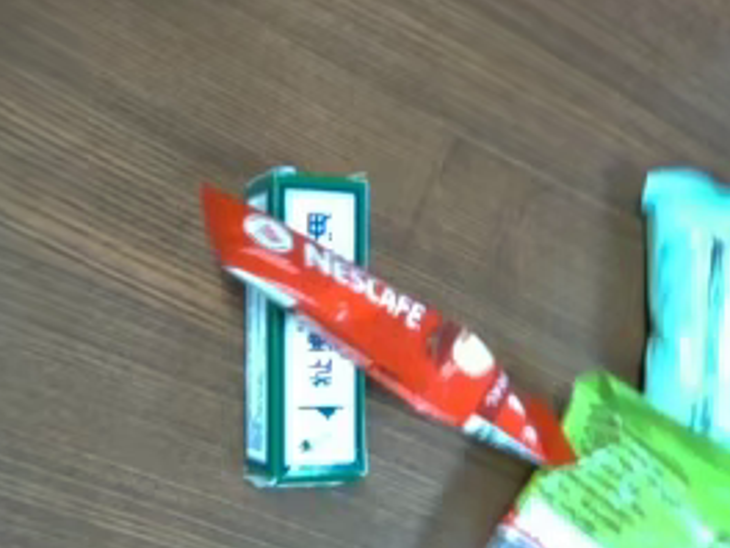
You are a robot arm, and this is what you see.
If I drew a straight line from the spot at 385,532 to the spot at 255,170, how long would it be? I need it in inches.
5.2

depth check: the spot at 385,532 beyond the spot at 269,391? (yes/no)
Yes

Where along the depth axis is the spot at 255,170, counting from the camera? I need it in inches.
11.8

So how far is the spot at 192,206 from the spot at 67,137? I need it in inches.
1.8

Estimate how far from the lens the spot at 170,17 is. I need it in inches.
11.4

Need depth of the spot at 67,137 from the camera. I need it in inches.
10.8

